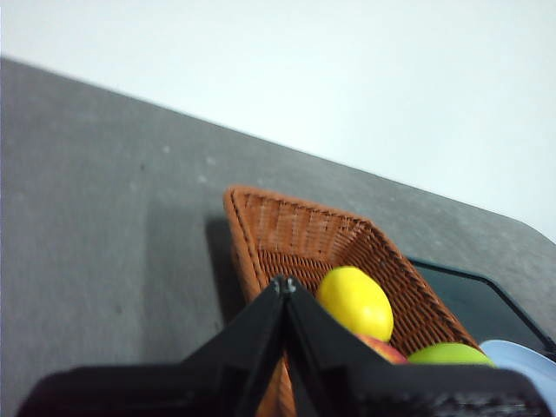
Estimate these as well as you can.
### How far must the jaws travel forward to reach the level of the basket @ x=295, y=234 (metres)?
~0.280 metres

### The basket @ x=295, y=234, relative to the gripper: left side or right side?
Right

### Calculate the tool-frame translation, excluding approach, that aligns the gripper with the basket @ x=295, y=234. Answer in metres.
0.012 metres to the right and 0.106 metres down

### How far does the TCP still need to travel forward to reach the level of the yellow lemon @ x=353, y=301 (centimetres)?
~15.3 centimetres

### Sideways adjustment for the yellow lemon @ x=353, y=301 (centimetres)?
5.4 centimetres to the right

